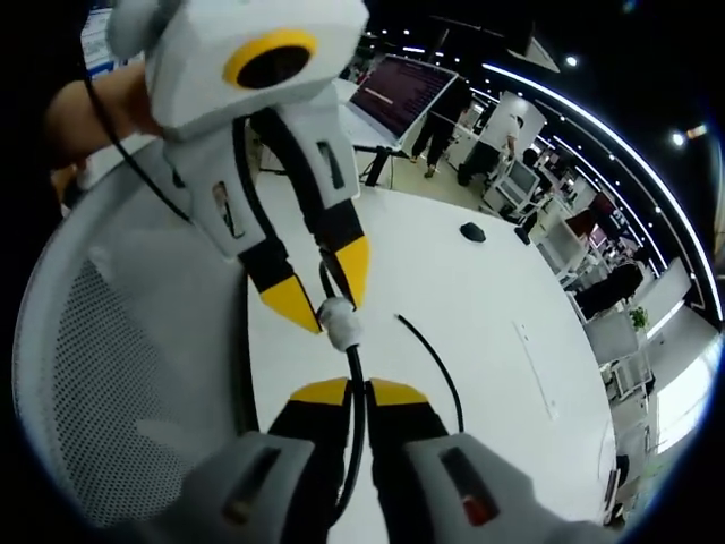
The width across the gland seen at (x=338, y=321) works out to 0.8in.
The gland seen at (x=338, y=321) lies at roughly 5.0in from the camera.
